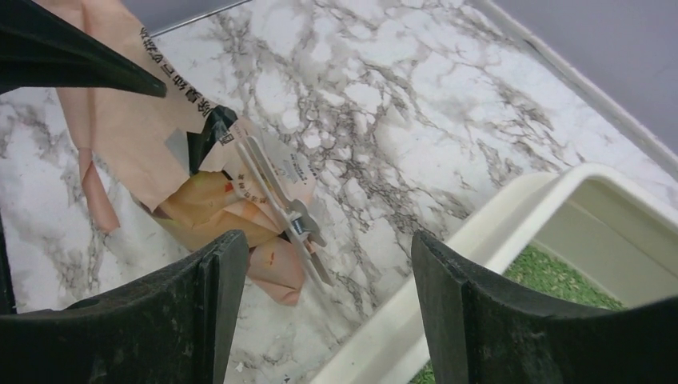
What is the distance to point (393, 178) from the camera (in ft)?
1.35

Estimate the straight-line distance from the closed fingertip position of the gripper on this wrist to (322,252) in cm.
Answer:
22.9

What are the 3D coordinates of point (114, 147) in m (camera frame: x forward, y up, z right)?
(0.264, 0.036, -0.174)

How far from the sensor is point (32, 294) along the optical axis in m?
0.36

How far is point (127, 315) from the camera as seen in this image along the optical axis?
0.220 feet

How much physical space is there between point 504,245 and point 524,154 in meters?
0.24

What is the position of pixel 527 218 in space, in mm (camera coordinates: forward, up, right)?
(238, -17, 128)

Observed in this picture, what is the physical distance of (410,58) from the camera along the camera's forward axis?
0.50 meters

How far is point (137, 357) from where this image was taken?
0.07m

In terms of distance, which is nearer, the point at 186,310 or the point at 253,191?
the point at 186,310

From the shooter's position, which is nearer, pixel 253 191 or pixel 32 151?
pixel 253 191

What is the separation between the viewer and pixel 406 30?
20.63 inches

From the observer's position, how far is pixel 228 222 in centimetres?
28.4

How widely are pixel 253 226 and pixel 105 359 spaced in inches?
9.04

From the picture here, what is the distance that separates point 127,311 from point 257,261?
0.27 m

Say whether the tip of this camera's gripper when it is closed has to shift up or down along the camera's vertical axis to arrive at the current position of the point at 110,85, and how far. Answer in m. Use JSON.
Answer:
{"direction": "up", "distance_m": 0.075}

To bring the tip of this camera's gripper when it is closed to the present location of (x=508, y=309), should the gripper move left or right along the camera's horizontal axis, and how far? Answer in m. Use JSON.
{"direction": "right", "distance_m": 0.037}

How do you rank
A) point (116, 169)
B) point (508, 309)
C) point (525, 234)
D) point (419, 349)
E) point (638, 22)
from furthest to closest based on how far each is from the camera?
point (638, 22) → point (116, 169) → point (525, 234) → point (419, 349) → point (508, 309)

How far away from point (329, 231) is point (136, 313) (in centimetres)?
31.6

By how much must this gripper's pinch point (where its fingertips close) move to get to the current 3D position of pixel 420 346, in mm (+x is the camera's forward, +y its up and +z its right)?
(55, -71, 53)

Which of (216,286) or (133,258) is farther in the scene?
(133,258)

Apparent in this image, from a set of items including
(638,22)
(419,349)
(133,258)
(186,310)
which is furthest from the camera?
(638,22)

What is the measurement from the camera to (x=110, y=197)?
406 millimetres

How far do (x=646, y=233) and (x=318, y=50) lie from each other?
43.5 cm

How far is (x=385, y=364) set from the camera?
0.709ft

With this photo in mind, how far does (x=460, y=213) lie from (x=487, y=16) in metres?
0.35

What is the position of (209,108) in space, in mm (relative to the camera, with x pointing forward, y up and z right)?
(261, 65, -99)
